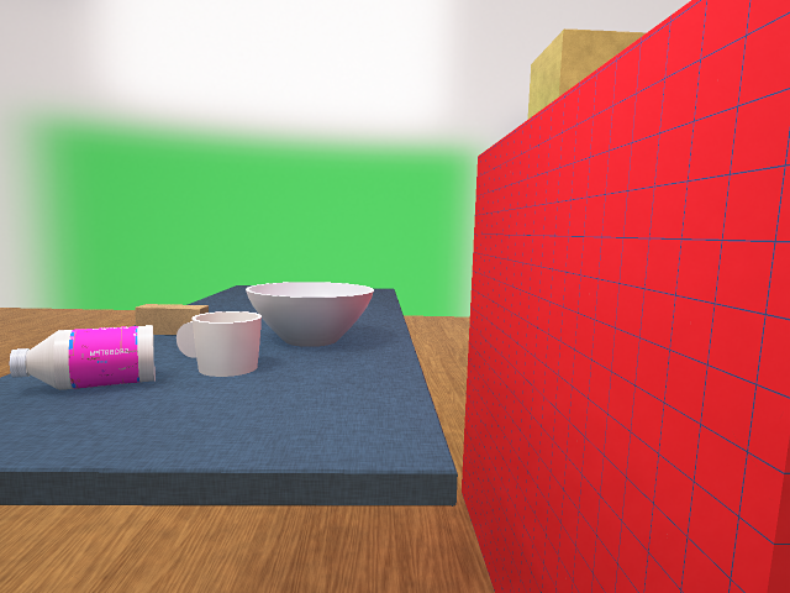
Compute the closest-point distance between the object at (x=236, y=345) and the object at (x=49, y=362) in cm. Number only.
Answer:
4.5
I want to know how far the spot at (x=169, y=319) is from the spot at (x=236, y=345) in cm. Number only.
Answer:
28.4
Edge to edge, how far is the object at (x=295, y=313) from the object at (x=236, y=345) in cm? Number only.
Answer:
4.7
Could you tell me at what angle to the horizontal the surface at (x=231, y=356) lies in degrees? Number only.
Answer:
84
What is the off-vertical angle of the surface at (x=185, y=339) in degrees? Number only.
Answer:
0
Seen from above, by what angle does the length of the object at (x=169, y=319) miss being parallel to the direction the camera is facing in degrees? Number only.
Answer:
89
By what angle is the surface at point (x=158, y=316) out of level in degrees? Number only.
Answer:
90
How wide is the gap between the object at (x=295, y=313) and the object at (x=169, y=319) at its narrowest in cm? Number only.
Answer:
9.4
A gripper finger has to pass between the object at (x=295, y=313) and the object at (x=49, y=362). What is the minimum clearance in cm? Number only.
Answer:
15.9
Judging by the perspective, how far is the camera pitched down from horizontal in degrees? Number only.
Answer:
8
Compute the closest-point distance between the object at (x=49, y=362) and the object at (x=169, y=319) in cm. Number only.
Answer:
21.1
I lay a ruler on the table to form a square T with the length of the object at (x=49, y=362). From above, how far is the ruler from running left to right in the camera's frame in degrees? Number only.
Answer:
64
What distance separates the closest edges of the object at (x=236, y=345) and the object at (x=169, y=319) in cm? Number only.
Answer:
17.3
